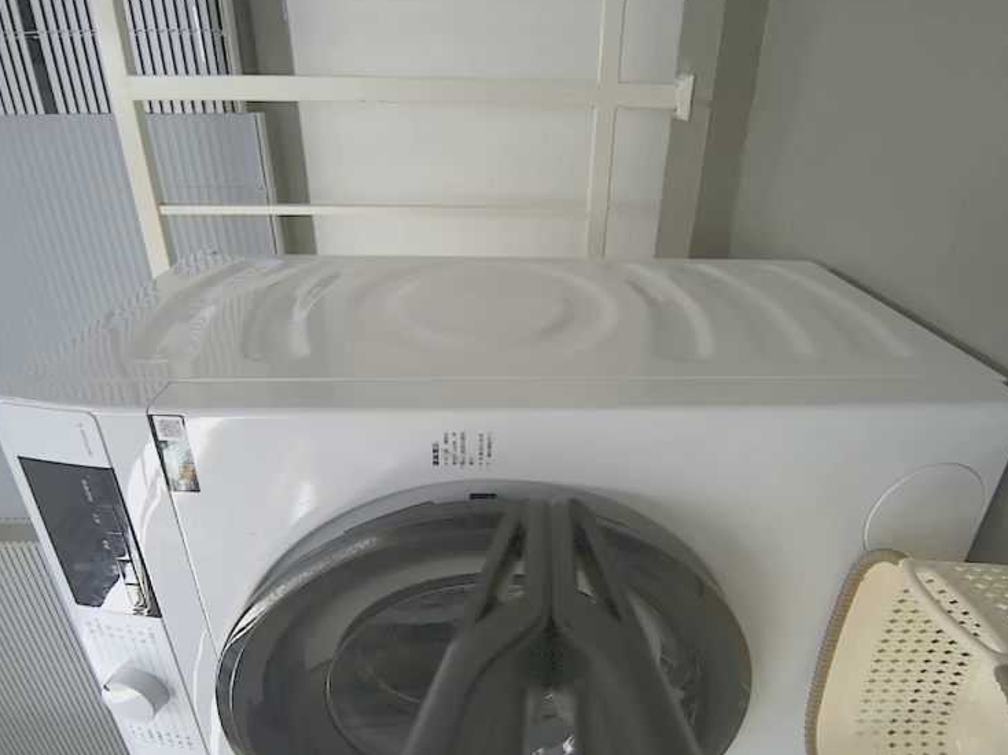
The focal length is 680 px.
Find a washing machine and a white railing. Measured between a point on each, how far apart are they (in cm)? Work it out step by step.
Washing machine: pixel (283, 437), depth: about 46.7 cm
White railing: pixel (606, 94), depth: about 106.0 cm
Offset across the image: about 58.8 cm
Depth offset = 106.0 - 46.7 = 59.3 cm
Straight-line distance = sqrt(offset across the image^2 + depth offset^2) = sqrt(58.8^2 + 59.3^2) = 83.5 cm
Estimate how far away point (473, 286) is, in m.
0.685
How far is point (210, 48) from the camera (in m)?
1.056
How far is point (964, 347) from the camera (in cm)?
58.9
